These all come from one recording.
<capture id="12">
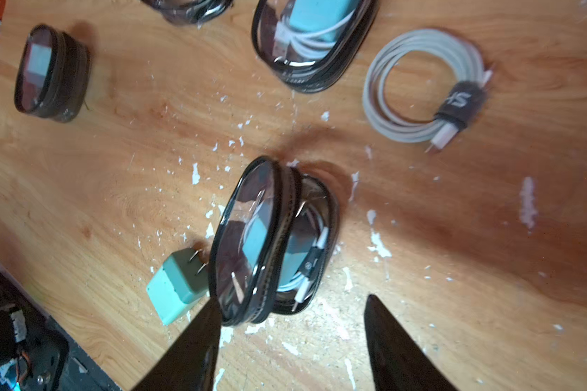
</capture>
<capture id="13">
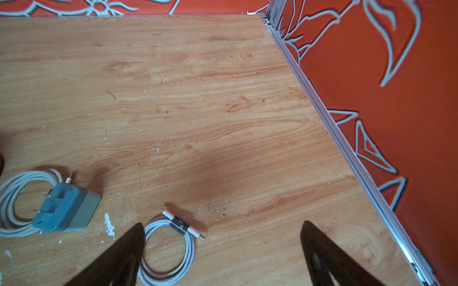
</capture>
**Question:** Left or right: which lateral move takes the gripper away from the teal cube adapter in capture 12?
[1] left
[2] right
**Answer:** [2] right

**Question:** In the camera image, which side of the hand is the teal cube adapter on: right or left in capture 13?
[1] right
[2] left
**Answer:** [2] left

